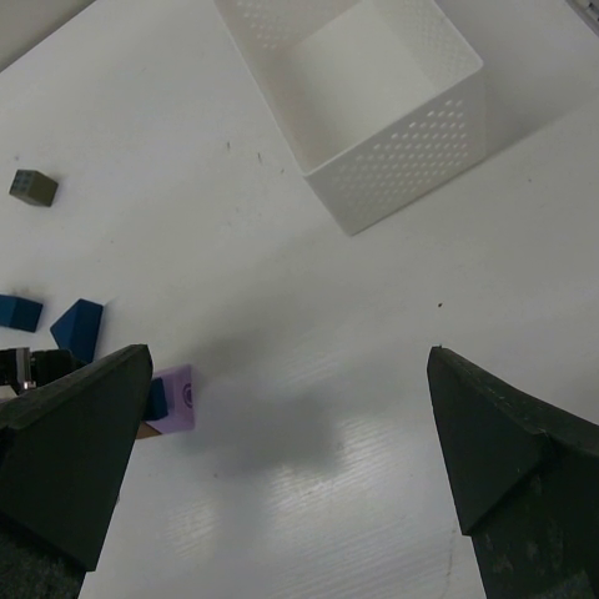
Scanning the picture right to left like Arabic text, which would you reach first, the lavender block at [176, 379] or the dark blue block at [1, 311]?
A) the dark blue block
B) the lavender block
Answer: B
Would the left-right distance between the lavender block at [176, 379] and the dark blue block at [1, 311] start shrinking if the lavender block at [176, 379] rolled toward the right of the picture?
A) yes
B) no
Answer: B
